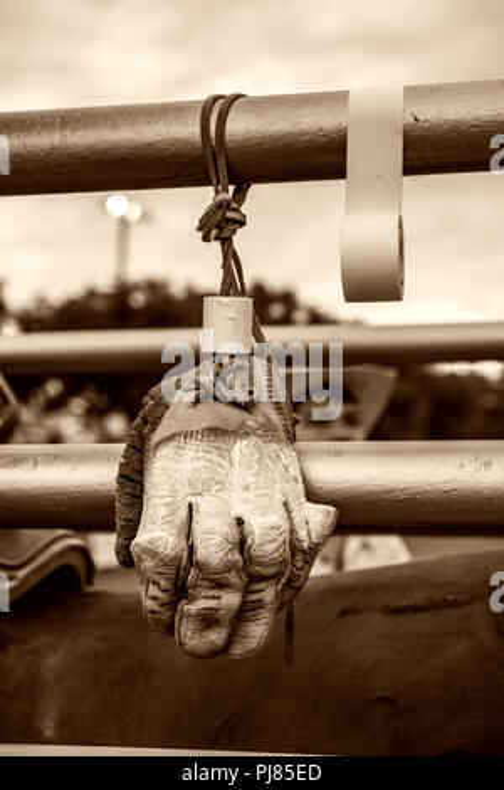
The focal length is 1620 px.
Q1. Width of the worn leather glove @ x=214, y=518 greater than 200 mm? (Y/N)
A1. N

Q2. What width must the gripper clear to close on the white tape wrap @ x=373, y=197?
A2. 38 mm or so.

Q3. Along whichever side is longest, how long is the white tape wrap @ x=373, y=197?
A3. It comes to about 151 mm.

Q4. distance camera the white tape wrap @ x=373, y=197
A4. 1151 mm.

